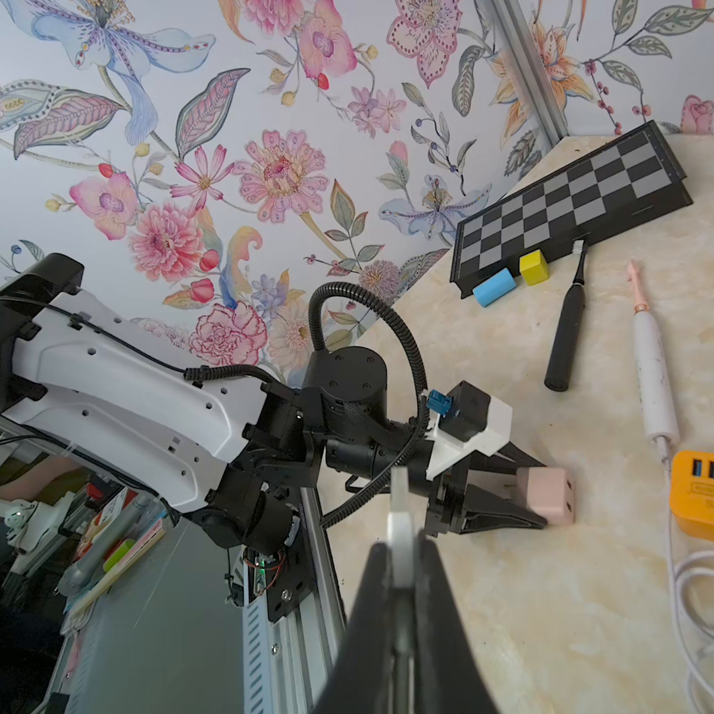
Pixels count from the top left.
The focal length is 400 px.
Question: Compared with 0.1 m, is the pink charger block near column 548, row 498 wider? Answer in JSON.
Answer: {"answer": false}

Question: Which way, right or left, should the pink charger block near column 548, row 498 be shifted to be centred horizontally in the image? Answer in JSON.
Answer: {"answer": "left"}

